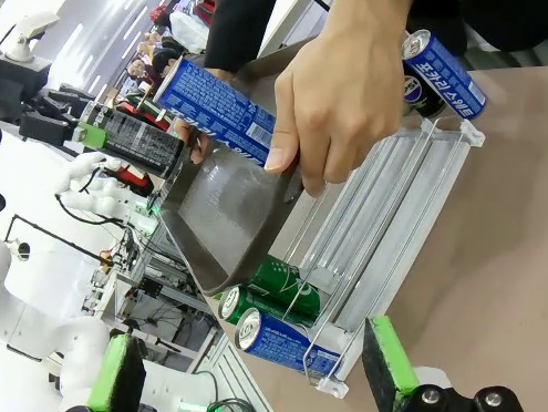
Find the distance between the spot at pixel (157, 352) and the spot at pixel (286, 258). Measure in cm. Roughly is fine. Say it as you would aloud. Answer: two hundred fifty centimetres
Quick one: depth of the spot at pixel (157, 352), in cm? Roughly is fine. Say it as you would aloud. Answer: two hundred eighty-three centimetres
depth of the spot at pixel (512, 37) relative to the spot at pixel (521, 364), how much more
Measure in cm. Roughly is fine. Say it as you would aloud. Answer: twenty-one centimetres
